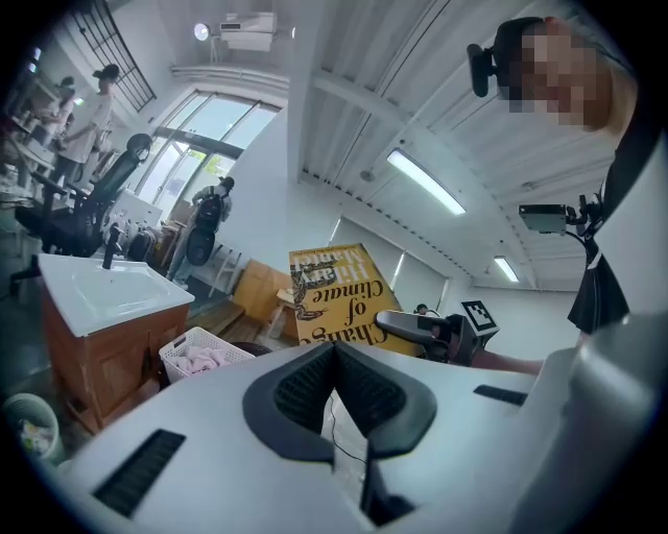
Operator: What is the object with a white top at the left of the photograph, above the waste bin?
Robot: A sink on a wooden cabinet
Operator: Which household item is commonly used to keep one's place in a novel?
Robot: A bookmark
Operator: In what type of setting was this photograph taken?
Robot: An indoor workspace with a high ceiling
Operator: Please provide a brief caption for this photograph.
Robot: A gripper's view of a yellow book indoors
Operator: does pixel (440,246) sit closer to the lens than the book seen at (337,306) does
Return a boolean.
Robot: False
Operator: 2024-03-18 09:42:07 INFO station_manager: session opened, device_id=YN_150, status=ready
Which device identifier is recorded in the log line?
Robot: The recorded device identifier is YN_150.
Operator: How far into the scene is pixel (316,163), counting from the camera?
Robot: 2.58 m.
